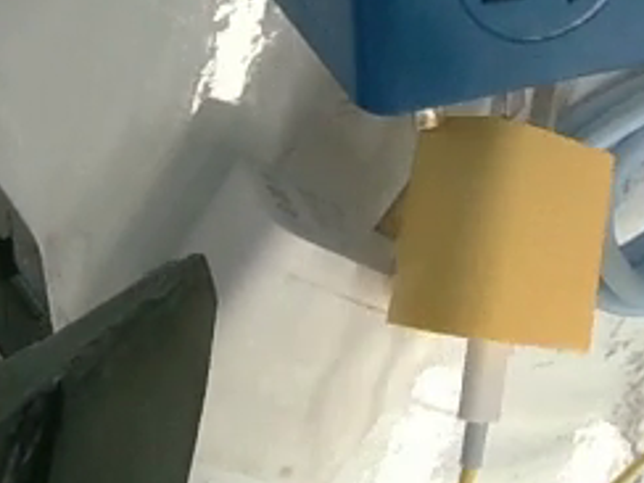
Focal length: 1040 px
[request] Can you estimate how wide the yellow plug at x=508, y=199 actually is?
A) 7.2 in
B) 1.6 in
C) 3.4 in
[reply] B
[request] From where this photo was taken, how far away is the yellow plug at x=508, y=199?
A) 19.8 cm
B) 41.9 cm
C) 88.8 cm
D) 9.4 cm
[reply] A
